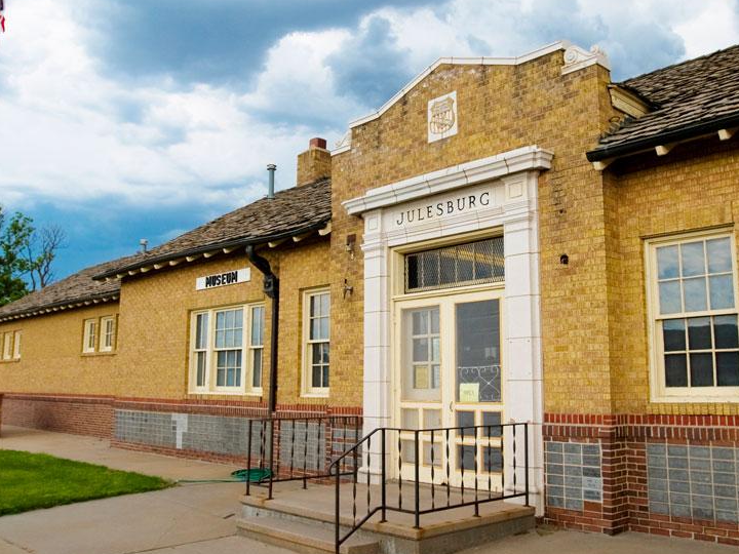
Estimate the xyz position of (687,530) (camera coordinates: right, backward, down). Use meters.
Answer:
(3.00, -6.81, 2.40)

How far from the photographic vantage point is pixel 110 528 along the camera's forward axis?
27.0 feet

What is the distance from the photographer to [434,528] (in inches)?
256

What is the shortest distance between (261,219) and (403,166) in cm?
530

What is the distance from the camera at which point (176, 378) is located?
14.8m

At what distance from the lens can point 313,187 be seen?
15788 millimetres

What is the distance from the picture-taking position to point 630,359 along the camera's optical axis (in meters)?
7.50

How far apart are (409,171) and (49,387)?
1664 centimetres

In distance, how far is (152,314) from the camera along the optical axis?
15.9 meters

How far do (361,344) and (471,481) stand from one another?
251 cm

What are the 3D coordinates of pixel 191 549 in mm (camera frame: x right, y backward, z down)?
(-1737, -7319, 2666)

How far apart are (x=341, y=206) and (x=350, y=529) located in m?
4.99

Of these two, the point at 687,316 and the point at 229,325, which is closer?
the point at 687,316

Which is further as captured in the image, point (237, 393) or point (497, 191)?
point (237, 393)

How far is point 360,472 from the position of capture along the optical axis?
378 inches

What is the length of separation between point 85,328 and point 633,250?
55.5 feet

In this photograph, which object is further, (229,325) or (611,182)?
(229,325)

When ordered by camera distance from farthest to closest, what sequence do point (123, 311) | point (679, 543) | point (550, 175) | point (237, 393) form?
point (123, 311)
point (237, 393)
point (550, 175)
point (679, 543)

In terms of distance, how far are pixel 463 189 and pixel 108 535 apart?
5494 millimetres

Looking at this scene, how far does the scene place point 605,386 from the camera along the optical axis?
7269 millimetres

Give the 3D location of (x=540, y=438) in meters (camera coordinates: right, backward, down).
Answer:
(1.81, -7.72, 1.71)

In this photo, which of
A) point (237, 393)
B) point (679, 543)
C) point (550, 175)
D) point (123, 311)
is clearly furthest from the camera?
point (123, 311)

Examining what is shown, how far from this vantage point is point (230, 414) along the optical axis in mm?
13404
